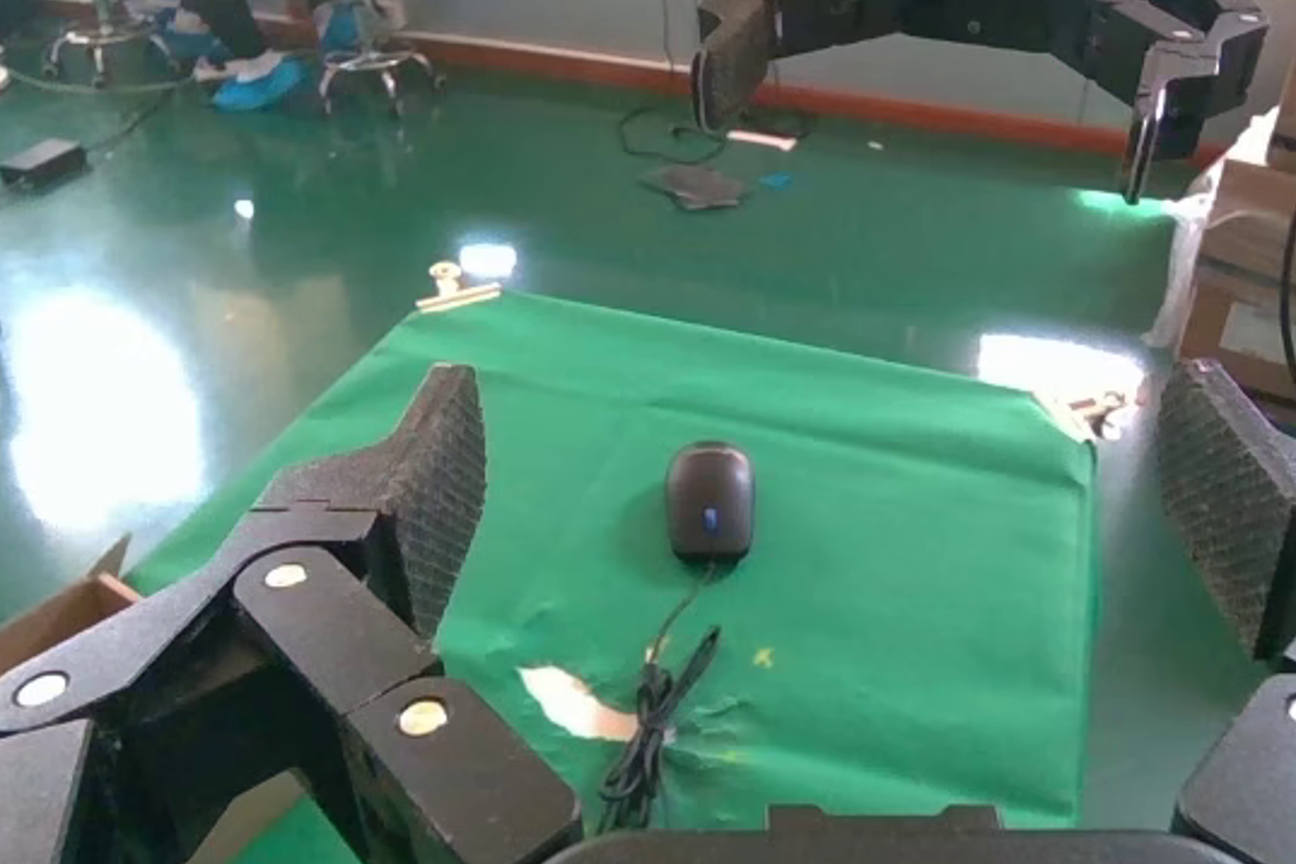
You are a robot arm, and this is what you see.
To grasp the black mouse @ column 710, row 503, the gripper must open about 2.3 inches.
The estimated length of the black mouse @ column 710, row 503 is 3.2 inches.
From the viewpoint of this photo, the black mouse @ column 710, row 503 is 27.3 inches away.
